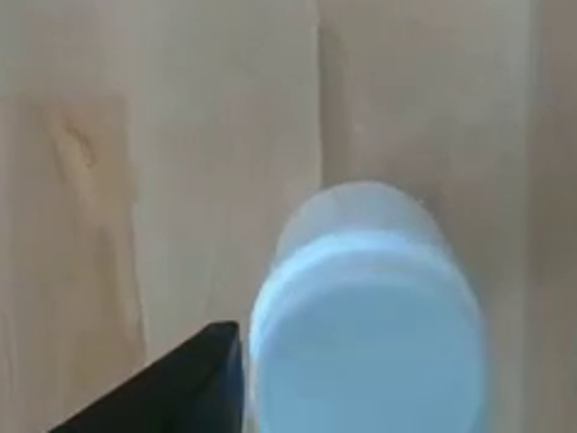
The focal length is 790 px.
How far back from the lens is pixel 206,292? Tell me briefly.

The distance from the camera to pixel 206,292 is 20.0 cm.

Any idea how far pixel 465,368 is from pixel 221,74? Tell me briefly.

A straight line from pixel 465,368 to pixel 221,74 would be 9.8 cm long.

Pixel 86,130: less than 10 cm from camera?

nope

dist pixel 206,292 to pixel 257,99? Tell me briefly.

Pixel 206,292 and pixel 257,99 are 5.0 cm apart.

How far back from the lens is pixel 221,74? Tell me briefly.

Pixel 221,74 has a depth from the camera of 18.8 cm.

